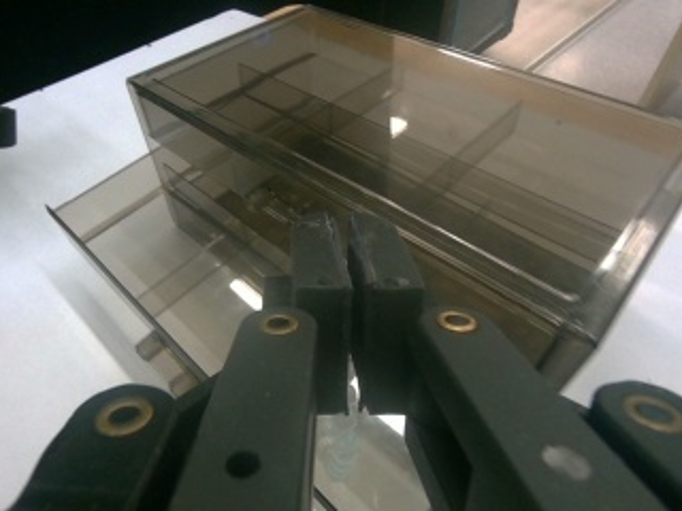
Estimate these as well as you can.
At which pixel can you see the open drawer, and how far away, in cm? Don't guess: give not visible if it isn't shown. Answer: [133, 239], 27.6 cm
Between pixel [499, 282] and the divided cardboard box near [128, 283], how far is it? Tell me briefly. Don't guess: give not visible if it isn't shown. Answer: not visible
